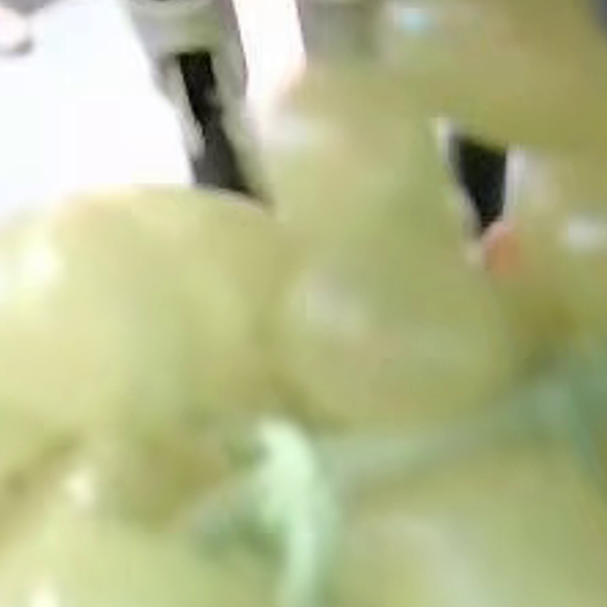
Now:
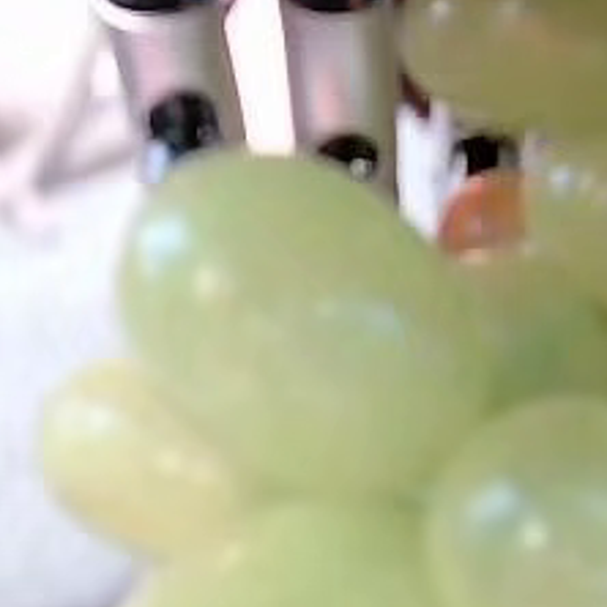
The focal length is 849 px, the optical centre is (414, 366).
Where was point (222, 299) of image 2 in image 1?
moved
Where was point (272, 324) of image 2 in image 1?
moved
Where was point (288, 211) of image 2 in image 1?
moved
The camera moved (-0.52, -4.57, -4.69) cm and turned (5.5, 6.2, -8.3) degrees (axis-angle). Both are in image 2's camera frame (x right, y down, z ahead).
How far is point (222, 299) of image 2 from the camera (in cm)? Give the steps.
In image 1: it moved, so can't triangulate
Estimated depth ~ 8.0 cm
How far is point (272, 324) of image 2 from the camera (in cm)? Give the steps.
In image 1: it moved, so can't triangulate
Estimated depth ~ 7.9 cm
